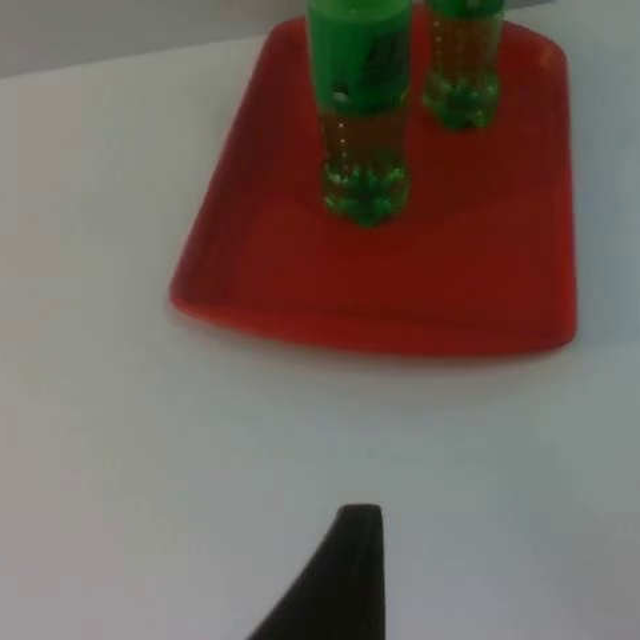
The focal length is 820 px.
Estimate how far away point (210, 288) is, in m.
0.521
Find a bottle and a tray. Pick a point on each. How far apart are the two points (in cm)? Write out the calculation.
Bottle: pixel (358, 36), depth ≈ 45.3 cm
Tray: pixel (468, 276), depth ≈ 54.1 cm
Offset in the image plane ≈ 14.3 cm
Depth offset = 54.1 - 45.3 = 8.8 cm
Straight-line distance = sqrt(offset in the image plane^2 + depth offset^2) = sqrt(14.3^2 + 8.8^2) = 16.8 cm
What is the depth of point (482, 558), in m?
0.417
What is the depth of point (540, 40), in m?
0.693
